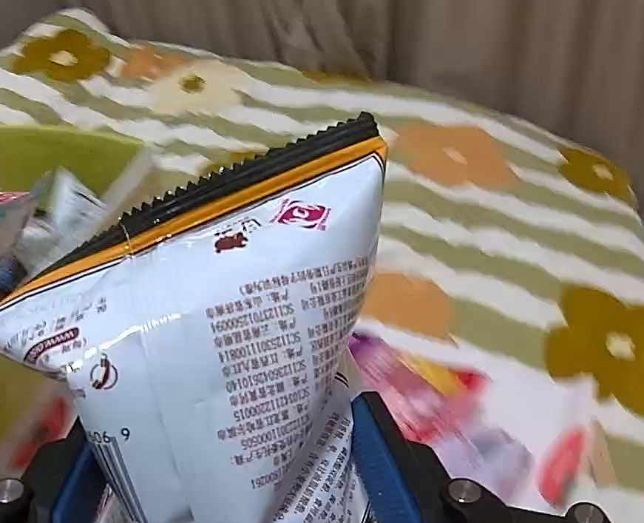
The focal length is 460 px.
Q1. Camera-to-white snack bag at (223, 357) range? (in inches) No need to be exact.
A1. 3 inches

Q2. Give an estimate of the distance between the point at (262, 401) and the point at (326, 205). (in inches) No need to be exact.
A2. 2 inches

Q3. From this vantage point, how far off is the point at (207, 353)? (in inches) No need to be exact.
A3. 3 inches

